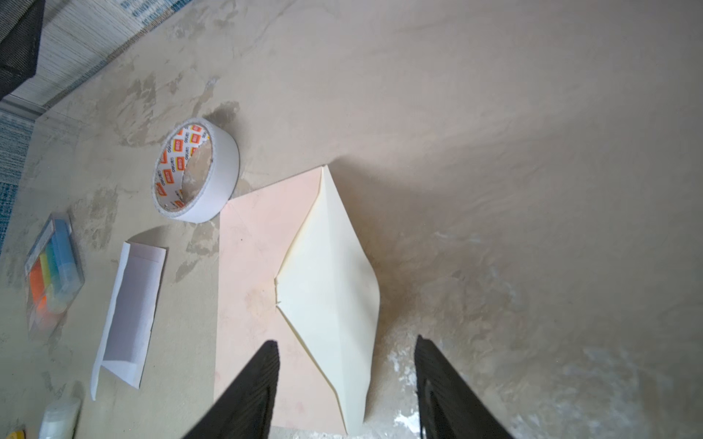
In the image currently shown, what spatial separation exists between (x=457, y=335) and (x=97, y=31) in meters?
0.643

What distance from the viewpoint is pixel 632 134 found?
11.6 cm

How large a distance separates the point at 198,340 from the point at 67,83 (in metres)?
0.615

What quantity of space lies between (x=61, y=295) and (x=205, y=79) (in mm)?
309

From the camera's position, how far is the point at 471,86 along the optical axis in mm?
152

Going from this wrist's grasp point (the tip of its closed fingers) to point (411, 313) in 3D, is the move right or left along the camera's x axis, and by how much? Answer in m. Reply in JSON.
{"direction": "right", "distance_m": 0.038}

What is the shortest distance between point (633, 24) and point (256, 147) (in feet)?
0.812

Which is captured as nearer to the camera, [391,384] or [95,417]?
[391,384]

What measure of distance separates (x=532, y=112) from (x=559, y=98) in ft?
0.043

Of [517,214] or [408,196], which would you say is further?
[408,196]

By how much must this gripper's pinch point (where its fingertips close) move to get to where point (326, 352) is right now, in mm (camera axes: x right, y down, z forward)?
(-13, 32, 66)

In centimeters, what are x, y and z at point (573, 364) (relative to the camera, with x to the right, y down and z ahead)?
(10.1, 6.2, 11.1)

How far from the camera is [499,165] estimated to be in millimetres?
138

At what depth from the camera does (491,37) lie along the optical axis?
15.2 centimetres

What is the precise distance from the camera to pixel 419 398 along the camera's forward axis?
9.2 centimetres

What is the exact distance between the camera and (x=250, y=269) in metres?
0.200

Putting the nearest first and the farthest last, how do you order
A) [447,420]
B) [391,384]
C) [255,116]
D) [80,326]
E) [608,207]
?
[447,420] < [608,207] < [391,384] < [255,116] < [80,326]

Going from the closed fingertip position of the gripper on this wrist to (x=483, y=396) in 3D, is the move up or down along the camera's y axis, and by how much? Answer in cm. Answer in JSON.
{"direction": "down", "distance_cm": 3.3}

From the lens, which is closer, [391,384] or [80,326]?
[391,384]

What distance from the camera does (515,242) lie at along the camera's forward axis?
0.128 m

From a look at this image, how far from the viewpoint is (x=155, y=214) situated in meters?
0.273

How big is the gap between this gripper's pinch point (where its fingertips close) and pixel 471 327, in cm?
7.5

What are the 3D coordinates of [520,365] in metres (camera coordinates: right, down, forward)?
(0.083, 0.067, 0.119)

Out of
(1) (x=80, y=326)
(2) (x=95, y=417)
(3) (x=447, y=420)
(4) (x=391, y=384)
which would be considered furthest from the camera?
(1) (x=80, y=326)

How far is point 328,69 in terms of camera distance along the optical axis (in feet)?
0.666

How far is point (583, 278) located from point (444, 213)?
67 millimetres

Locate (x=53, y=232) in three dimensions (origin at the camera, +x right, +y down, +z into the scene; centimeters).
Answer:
(-40.8, 2.1, 34.3)
